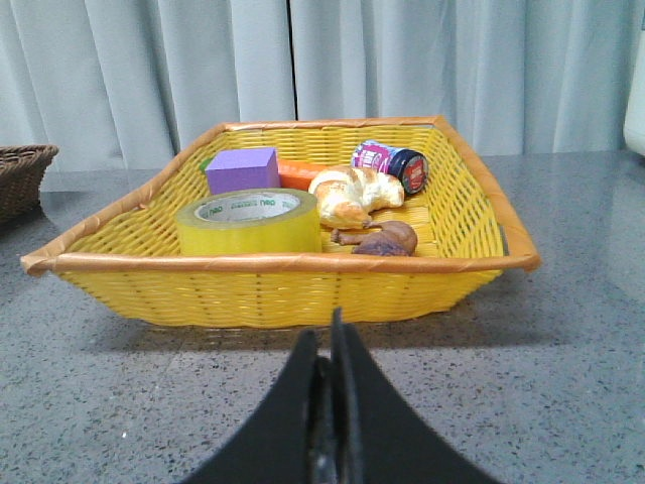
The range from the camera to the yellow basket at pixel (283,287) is 0.286 meters.
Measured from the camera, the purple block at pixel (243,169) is 0.470 meters away.
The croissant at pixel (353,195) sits 0.462 meters from the camera.
